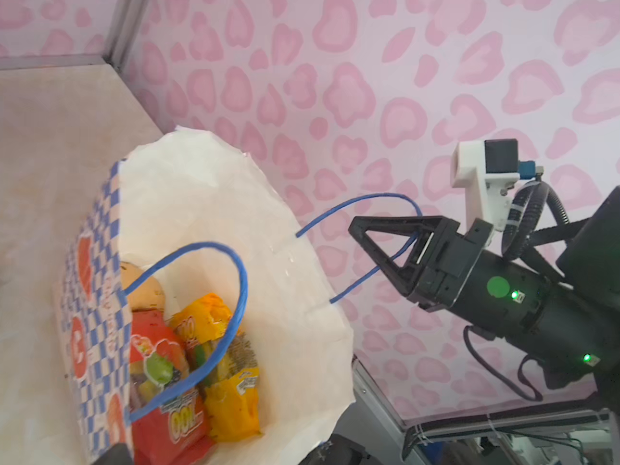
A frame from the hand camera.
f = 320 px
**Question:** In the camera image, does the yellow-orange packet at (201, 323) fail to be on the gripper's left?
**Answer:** no

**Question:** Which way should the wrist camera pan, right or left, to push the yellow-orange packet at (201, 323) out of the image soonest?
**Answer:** right

